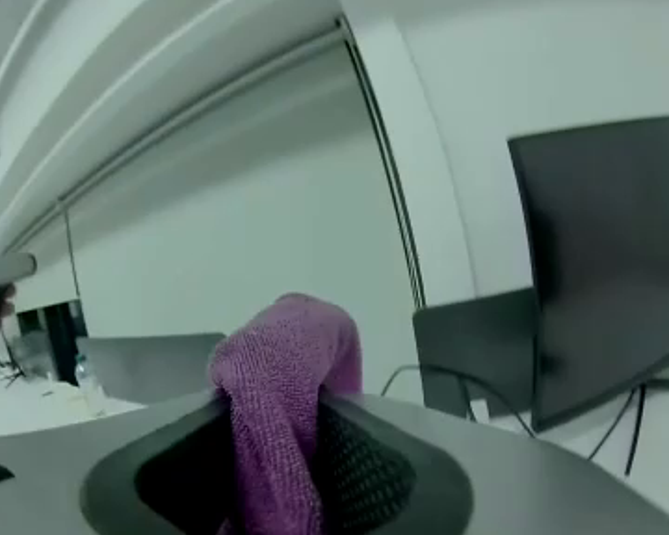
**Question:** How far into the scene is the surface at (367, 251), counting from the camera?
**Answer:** The camera is separated from the surface at (367, 251) by 797 mm.

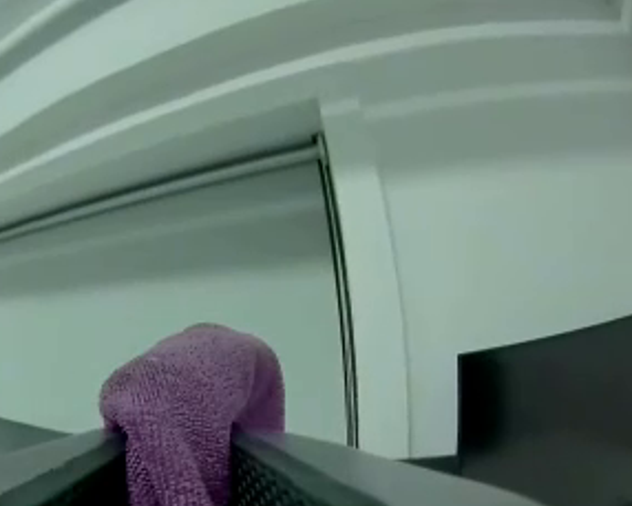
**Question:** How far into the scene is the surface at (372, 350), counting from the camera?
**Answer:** The camera is separated from the surface at (372, 350) by 693 mm.

